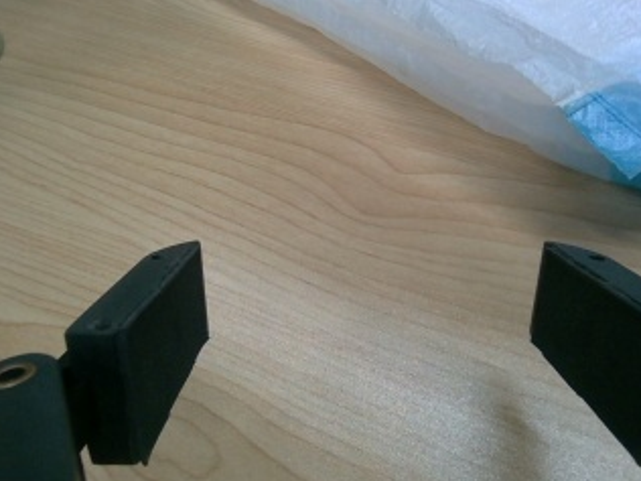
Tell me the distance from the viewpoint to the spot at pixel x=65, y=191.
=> 19.1 cm
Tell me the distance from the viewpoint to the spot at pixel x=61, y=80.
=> 25.3 cm
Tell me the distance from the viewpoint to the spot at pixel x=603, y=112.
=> 14.2 cm
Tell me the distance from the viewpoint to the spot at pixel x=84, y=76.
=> 25.3 cm
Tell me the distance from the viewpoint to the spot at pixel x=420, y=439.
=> 11.7 cm
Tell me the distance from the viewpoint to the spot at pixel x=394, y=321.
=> 13.8 cm
